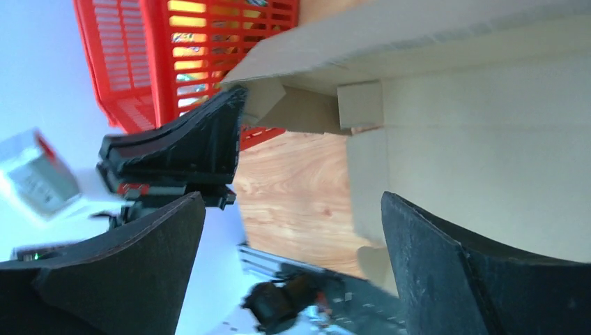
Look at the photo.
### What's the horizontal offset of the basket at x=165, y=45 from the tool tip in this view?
0.134 metres to the left to line up with the basket at x=165, y=45.

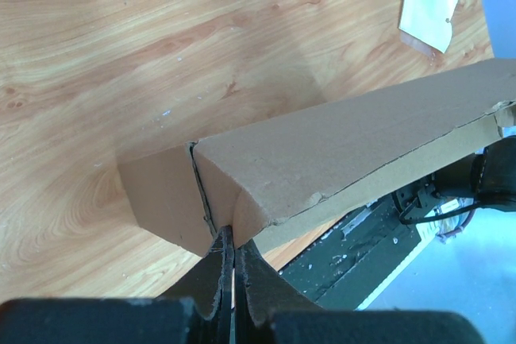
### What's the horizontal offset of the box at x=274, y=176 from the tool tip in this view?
0.016 metres to the right to line up with the box at x=274, y=176.

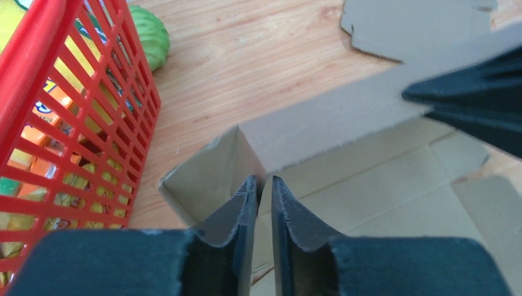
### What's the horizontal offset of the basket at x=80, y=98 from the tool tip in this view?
0.131 metres to the left to line up with the basket at x=80, y=98.

